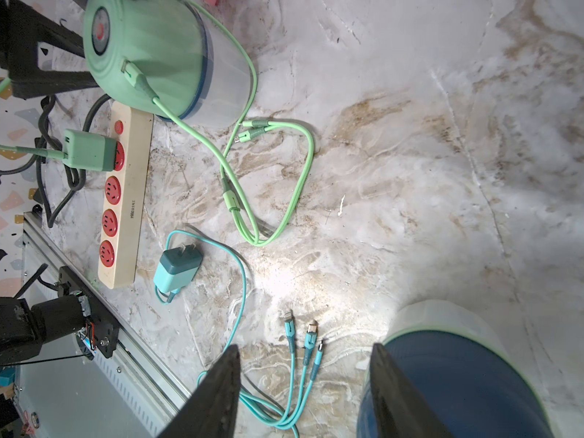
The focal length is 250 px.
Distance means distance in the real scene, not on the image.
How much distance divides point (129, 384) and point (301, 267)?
0.390 meters

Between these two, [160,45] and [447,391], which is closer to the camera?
[447,391]

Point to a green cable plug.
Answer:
[133, 73]

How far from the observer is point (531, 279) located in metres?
0.157

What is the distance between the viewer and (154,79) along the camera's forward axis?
0.184m

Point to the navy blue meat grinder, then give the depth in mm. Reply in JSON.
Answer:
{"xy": [464, 379], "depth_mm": 101}

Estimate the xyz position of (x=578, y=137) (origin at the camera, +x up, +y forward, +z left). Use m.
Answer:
(0.047, 0.140, -0.177)

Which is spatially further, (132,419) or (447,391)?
(132,419)

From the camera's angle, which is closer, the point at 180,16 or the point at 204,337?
the point at 180,16

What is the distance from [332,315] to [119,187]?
1.040 feet

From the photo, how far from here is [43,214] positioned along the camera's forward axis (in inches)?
21.80

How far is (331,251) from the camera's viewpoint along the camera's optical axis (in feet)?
0.749

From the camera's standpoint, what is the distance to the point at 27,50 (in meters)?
0.194

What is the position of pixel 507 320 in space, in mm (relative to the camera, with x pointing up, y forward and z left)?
(-67, 165, -153)

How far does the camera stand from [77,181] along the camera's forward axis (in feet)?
1.493

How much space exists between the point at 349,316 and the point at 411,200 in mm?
111

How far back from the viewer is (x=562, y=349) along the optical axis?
0.497ft

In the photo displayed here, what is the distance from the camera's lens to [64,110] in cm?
47.0

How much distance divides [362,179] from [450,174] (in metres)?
0.066
